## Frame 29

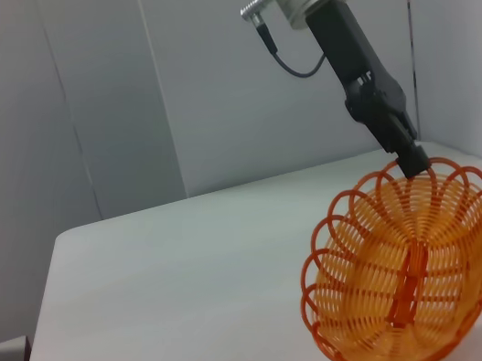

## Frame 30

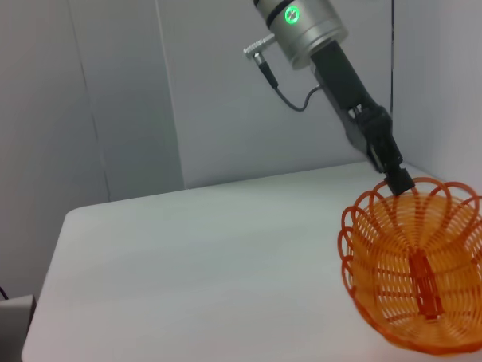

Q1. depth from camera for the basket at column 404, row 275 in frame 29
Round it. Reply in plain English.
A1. The estimated depth of the basket at column 404, row 275 in frame 29 from the camera is 16 in.

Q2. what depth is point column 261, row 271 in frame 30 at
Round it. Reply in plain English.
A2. The distance between the lens and point column 261, row 271 in frame 30 is 22 in.

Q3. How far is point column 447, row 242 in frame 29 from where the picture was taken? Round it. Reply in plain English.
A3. The estimated depth of point column 447, row 242 in frame 29 from the camera is 16 in.

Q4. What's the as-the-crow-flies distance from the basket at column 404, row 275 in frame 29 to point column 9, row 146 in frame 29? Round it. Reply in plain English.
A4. Straight-line distance, the basket at column 404, row 275 in frame 29 to point column 9, row 146 in frame 29: 37 in.

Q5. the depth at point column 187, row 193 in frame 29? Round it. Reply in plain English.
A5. The depth of point column 187, row 193 in frame 29 is 34 in.

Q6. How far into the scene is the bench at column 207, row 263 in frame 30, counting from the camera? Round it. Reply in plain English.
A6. Seen from the camera, the bench at column 207, row 263 in frame 30 lies at a depth of 23 in.

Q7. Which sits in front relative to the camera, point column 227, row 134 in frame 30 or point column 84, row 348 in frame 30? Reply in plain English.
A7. Depth-wise, of point column 227, row 134 in frame 30 and point column 84, row 348 in frame 30, the nearer is point column 84, row 348 in frame 30.

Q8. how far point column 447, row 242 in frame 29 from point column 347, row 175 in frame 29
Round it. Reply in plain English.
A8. The real-world distance between point column 447, row 242 in frame 29 and point column 347, row 175 in frame 29 is approximately 16 in.

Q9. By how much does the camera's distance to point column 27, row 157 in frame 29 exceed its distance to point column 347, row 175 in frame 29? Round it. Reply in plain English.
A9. Seen from the camera, point column 27, row 157 in frame 29 lies further off than point column 347, row 175 in frame 29 by about 13 in.

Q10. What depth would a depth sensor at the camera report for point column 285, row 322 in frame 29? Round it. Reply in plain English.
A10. The distance from the camera to point column 285, row 322 in frame 29 is 19 in.

